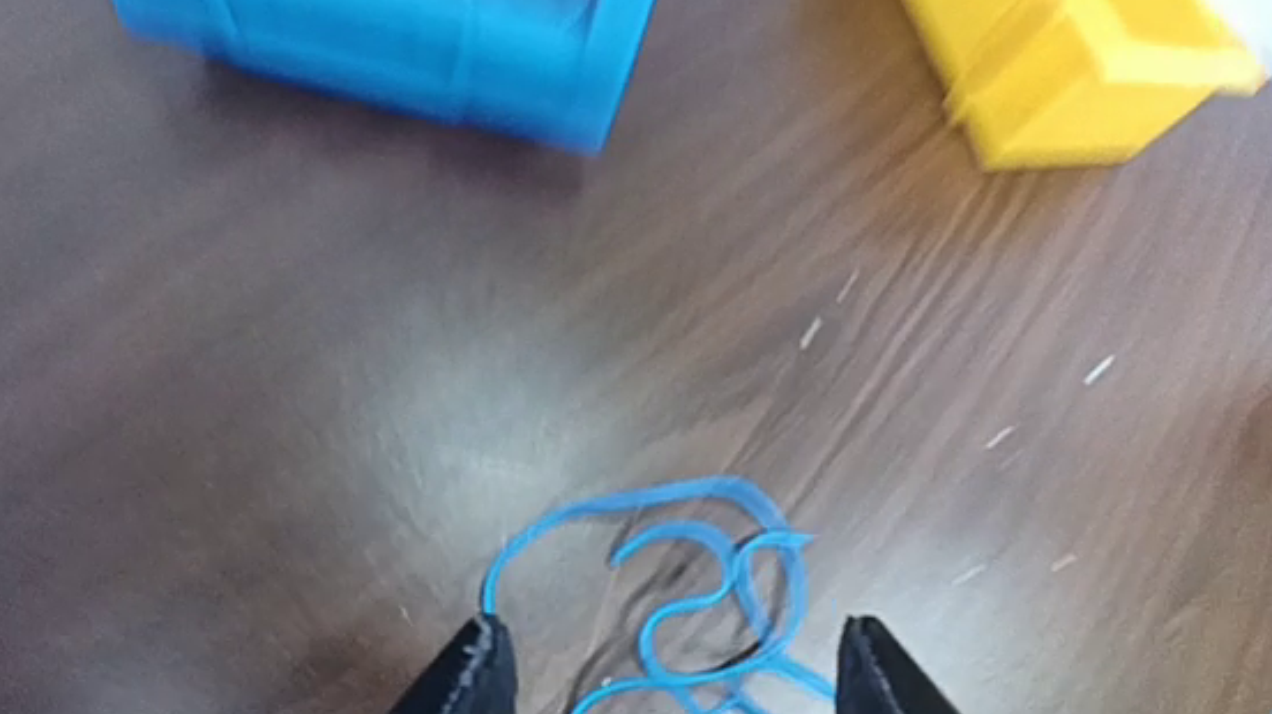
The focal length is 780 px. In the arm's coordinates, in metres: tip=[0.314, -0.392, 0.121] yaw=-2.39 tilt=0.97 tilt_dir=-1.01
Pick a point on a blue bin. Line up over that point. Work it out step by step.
Blue bin: pixel (353, 21)
Spot straight below the gripper: (568, 651)
Gap right in the picture ≈ -0.073 m
Gap up in the picture ≈ 0.139 m
Picture right, in the arm's axes = (cos(yaw), sin(yaw)) = (cos(-2.39), sin(-2.39)) = (-0.731, -0.683)
Picture up, in the arm's axes = (-sin(yaw), cos(yaw)) = (0.683, -0.731)
Move = gap right * picture right + gap up * picture up = -0.073 * (-0.731, -0.683) + 0.139 * (0.683, -0.731) = (0.148, -0.052) m
Goal = tip + move = (0.314, -0.392) + (0.148, -0.052) = (0.462, -0.444) m
Length of the move = sqrt(0.148^2 + (-0.052)^2) = 0.157 m
Lined up before moving (within 0.02 m)? 0.157 >= 0.02, so no
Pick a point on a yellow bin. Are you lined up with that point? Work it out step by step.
Yellow bin: pixel (1074, 44)
Spot straight below the gripper: (568, 651)
Gap right in the picture ≈ 0.143 m
Gap up in the picture ≈ 0.173 m
Picture right, in the arm's axes = (cos(yaw), sin(yaw)) = (cos(-2.39), sin(-2.39)) = (-0.731, -0.683)
Picture up, in the arm's axes = (-sin(yaw), cos(yaw)) = (0.683, -0.731)
Move = gap right * picture right + gap up * picture up = 0.143 * (-0.731, -0.683) + 0.173 * (0.683, -0.731) = (0.014, -0.224) m
Goal = tip + move = (0.314, -0.392) + (0.014, -0.224) = (0.328, -0.616) m
Length of the move = sqrt(0.014^2 + (-0.224)^2) = 0.224 m
Lined up (within 0.02 m)? 0.224 >= 0.02, so no
